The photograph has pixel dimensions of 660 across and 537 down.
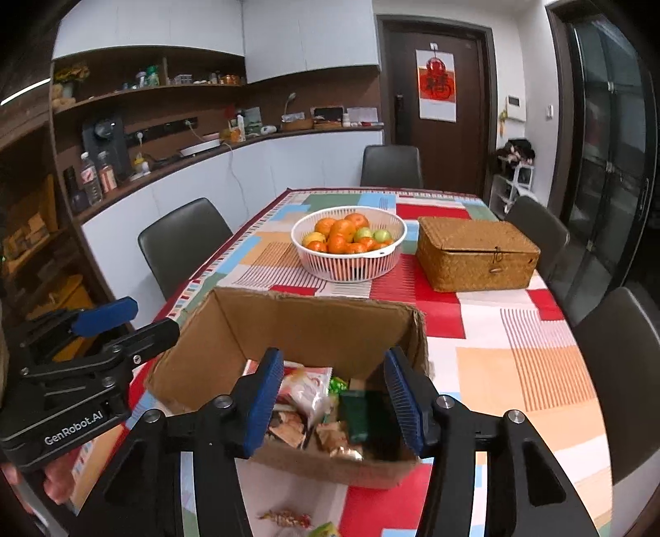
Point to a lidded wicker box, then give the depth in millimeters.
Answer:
[476,251], 403 millimeters

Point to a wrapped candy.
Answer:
(285, 518)

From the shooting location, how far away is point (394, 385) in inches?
3.92

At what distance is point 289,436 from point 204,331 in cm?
15.1

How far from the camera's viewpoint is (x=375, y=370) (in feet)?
0.94

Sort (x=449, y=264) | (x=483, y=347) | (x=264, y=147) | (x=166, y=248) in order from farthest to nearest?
1. (x=264, y=147)
2. (x=166, y=248)
3. (x=449, y=264)
4. (x=483, y=347)

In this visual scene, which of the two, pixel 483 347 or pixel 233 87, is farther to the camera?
pixel 233 87

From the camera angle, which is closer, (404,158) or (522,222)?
(522,222)

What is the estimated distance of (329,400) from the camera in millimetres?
273

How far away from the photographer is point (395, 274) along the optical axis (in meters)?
0.51

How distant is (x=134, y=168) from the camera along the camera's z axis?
958 mm

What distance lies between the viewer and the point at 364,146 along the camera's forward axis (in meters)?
1.61

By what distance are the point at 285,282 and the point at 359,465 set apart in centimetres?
42.8

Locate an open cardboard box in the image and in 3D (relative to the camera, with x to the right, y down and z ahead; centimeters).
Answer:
(305, 322), at (-3.0, 4.0, 26.3)

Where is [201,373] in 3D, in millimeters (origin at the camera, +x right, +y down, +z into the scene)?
(-148, 99, 244)

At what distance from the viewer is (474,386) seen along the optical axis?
29.2cm

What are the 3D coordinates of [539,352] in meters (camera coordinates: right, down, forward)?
(0.343, 0.113, 0.310)

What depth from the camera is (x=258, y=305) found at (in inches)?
10.35

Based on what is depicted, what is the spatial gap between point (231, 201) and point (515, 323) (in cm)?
152.0

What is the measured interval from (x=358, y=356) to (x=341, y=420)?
0.08 metres
